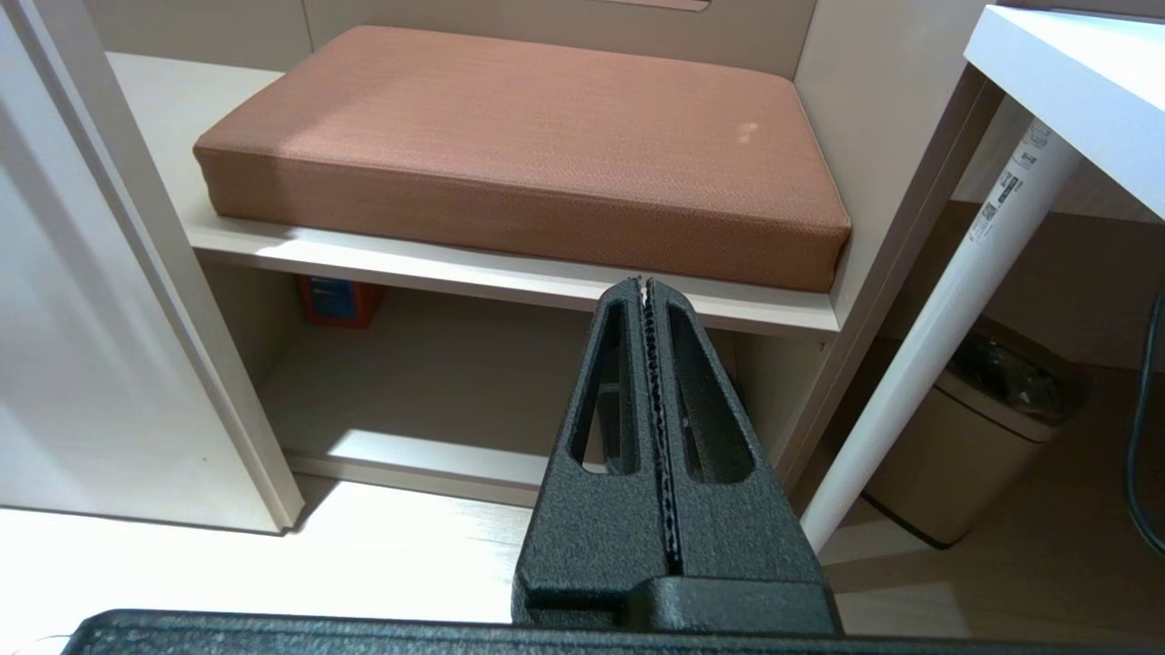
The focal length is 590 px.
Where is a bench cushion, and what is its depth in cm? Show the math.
Pixel: (495, 144)
Opposite edges: (233, 111), (834, 186)
Size in the image = √((834 − 233)² + (186 − 111)²) = 606 px
Physical size ≈ 66.2 cm
Depth = focal length × physical size / size in the image = 590 × 66.2 / 606 = 64.5 cm
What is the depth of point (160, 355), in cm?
59.5
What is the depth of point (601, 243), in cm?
62.2
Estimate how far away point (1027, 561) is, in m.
0.890
